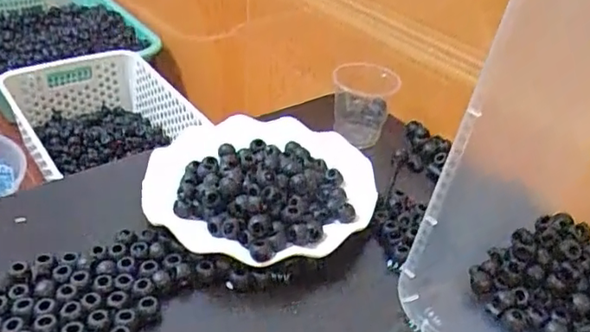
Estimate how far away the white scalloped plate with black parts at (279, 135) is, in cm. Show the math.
Edge pixels: (141, 187), (378, 194)
Actual size ≈ 19.0 cm
Apparent size = √((378 - 141)² + (194 - 187)²) = 237 px
Focal length ≈ 580 px
Depth = focal length × actual size / apparent size = 580 × 19.0 / 237 = 46.5 cm
